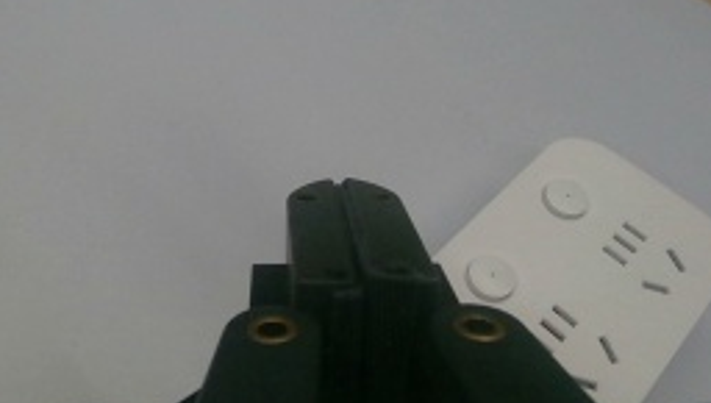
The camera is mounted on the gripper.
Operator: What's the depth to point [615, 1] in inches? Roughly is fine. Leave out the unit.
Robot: 13
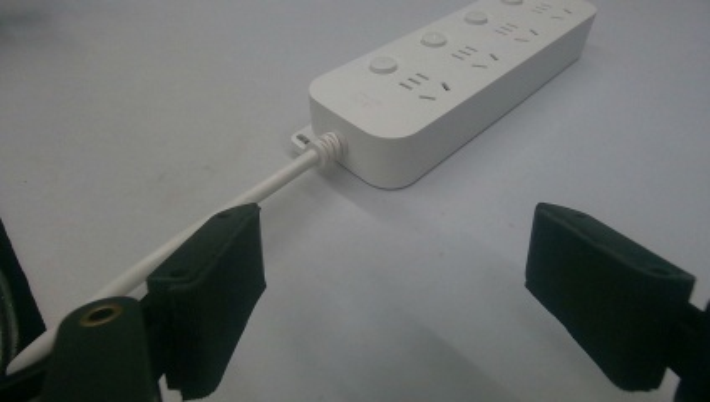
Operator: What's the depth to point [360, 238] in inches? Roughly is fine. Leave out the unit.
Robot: 6
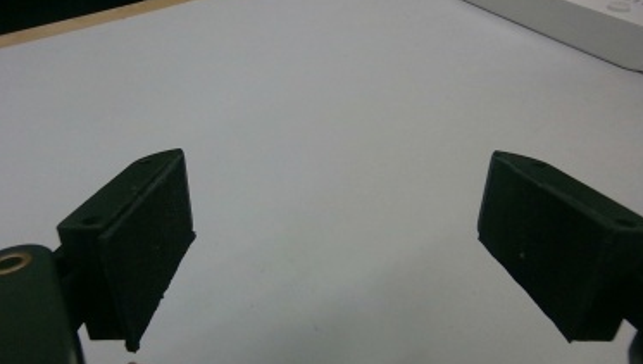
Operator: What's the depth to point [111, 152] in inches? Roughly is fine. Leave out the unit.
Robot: 10
